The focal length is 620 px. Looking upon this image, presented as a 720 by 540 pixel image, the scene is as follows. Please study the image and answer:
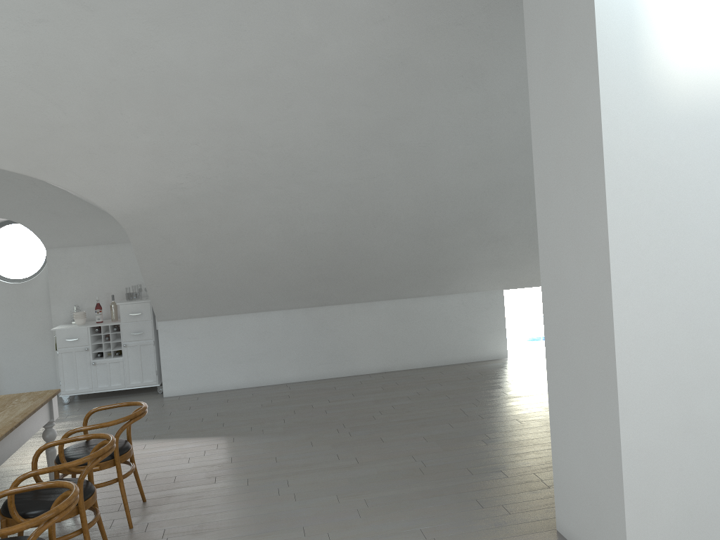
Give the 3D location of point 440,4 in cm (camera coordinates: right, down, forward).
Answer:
(58, -178, 449)

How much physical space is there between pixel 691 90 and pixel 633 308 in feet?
3.48

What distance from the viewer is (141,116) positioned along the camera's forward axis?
4.87 meters

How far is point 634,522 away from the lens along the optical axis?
2914 millimetres

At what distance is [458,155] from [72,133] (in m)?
3.33

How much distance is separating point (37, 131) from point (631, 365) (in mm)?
4464

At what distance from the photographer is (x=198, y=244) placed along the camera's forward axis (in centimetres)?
632

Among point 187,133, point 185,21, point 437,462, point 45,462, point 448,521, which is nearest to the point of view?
point 448,521

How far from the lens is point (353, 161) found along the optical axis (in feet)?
18.7

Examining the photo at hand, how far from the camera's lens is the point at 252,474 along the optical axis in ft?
15.8

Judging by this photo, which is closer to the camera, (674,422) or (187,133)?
(674,422)

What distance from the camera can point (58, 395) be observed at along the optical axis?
26.1ft

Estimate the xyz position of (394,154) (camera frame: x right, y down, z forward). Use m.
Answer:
(0.32, -0.89, 5.70)

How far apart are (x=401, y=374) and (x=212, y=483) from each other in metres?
3.47

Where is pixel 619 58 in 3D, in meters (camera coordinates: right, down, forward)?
(1.19, -0.89, 2.86)

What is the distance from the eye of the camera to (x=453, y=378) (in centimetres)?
733

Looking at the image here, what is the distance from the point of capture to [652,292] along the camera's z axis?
9.55ft

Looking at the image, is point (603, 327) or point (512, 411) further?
point (512, 411)

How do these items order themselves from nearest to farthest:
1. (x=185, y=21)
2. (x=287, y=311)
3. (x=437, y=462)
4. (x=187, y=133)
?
(x=185, y=21)
(x=437, y=462)
(x=187, y=133)
(x=287, y=311)

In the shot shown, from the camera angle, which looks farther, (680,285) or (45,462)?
(45,462)

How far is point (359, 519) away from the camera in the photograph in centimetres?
391

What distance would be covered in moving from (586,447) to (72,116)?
13.9 ft

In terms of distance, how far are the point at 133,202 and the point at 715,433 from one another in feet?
15.7
